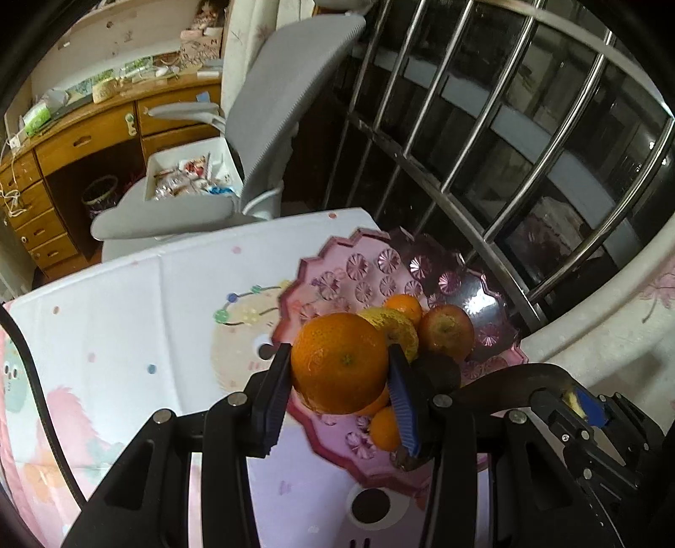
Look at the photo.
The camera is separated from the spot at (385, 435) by 172mm.
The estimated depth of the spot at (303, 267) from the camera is 234mm.
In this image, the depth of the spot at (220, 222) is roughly 337mm.
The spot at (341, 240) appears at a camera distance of 262mm.
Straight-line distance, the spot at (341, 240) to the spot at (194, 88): 851mm.
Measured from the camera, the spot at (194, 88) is 585mm away.
